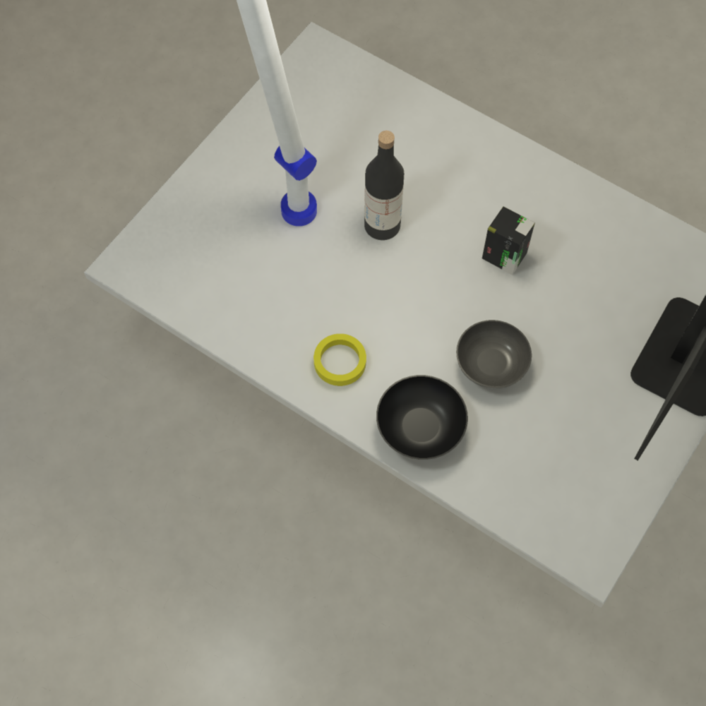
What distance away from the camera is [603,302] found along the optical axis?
2347 mm

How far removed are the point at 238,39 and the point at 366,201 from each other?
135.7 centimetres

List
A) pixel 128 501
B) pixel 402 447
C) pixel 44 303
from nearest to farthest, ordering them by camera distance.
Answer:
pixel 402 447, pixel 128 501, pixel 44 303

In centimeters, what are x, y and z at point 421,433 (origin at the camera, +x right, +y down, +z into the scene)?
(13.1, 15.3, 221.6)

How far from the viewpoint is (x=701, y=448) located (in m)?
2.899

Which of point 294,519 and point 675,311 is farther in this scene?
point 294,519

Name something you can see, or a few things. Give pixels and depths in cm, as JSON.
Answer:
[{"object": "bottle", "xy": [383, 190], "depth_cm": 224.7}]

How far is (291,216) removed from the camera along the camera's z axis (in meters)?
2.395

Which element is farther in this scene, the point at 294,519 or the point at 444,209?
the point at 294,519

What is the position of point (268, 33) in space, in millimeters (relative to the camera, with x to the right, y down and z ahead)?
(-135, -513, 1875)

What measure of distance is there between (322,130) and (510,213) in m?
0.488

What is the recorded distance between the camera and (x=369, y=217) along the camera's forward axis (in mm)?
2355

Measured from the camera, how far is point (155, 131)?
3.320 m

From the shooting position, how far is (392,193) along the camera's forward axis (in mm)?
2260

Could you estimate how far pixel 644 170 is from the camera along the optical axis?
3265 millimetres

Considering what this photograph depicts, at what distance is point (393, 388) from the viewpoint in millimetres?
2221

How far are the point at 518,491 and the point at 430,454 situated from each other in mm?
177

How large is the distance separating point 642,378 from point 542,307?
0.795 ft
